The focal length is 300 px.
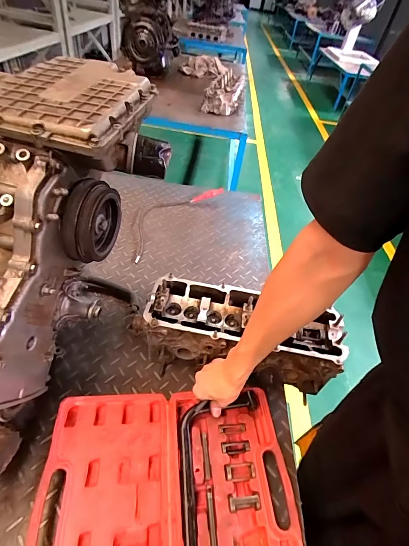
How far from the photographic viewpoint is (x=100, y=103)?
47.9 centimetres

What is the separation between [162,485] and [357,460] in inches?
12.07

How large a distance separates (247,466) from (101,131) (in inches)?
23.12

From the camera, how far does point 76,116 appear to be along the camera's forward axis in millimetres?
439

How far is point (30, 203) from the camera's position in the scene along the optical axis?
42.4 cm

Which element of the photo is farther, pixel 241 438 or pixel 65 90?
pixel 241 438

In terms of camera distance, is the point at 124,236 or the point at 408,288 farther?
the point at 124,236

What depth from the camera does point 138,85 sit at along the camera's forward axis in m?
0.546

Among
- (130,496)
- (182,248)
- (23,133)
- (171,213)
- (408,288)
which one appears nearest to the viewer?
(408,288)

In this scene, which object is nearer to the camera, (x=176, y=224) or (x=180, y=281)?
(x=180, y=281)

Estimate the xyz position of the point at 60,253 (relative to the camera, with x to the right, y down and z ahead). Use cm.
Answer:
(-24.2, -3.3, 51.0)

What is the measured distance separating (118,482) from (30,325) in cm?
29.2

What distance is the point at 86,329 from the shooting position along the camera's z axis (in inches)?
27.44

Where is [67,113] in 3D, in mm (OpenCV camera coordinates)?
(-199, -231, 440)

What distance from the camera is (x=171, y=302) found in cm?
65.6

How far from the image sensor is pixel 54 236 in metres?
0.480

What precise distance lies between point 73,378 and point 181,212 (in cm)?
66.2

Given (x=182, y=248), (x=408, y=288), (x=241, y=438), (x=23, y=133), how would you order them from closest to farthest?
(x=408, y=288)
(x=23, y=133)
(x=241, y=438)
(x=182, y=248)

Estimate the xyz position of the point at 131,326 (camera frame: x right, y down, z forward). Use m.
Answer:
(-0.167, 0.122, 0.696)

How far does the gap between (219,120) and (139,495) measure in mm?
2011

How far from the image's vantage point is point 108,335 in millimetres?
709

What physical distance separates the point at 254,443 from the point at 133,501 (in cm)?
22.1

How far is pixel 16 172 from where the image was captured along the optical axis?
0.465 metres
